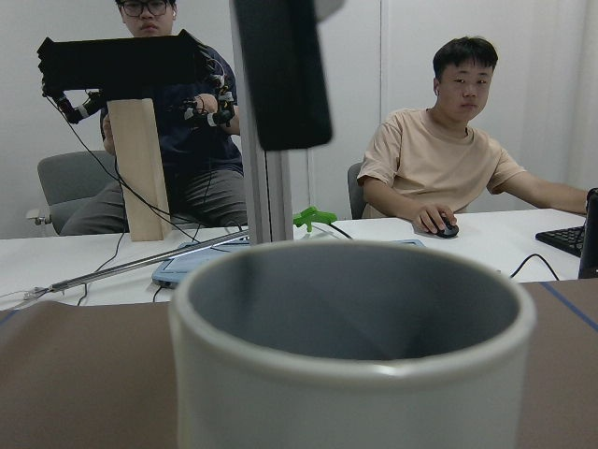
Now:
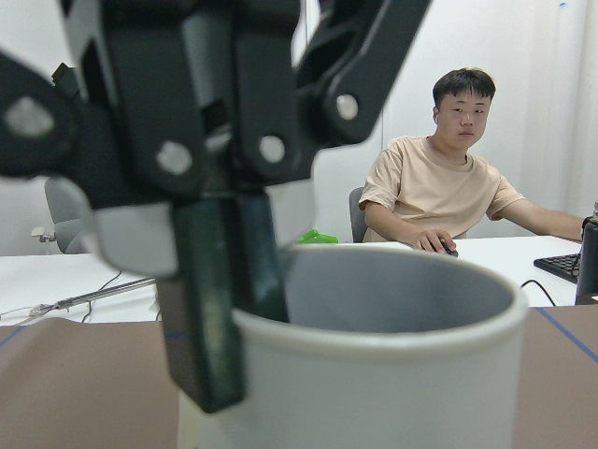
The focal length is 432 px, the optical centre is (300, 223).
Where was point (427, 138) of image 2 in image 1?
[427, 111]
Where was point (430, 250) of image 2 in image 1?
[430, 226]
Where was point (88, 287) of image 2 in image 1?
[84, 269]
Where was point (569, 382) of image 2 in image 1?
[576, 358]
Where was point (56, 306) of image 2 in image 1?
[51, 289]
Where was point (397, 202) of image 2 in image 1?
[396, 177]
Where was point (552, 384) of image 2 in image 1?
[559, 361]
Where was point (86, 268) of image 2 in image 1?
[82, 250]
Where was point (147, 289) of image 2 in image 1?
[144, 270]
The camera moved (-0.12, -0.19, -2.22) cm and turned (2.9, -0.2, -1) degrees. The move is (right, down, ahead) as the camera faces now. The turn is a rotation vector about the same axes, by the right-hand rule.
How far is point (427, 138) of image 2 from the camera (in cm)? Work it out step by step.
Same point in image 1: (427, 111)
Lens distortion: small
Without the rotation = (427, 111) rotated by (-2.9, 0.2, 1) degrees = (429, 136)
Shift in x = 429 - 427 = 2 px, too small to triangulate
Estimated depth ≈ 162.8 cm
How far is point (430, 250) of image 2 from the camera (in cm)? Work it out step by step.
Same point in image 1: (430, 226)
Lens distortion: small
Without the rotation = (430, 226) rotated by (-2.9, 0.2, 1) degrees = (432, 250)
Shift in x = 432 - 430 = 2 px, too small to triangulate
Estimated depth ≈ 116.7 cm
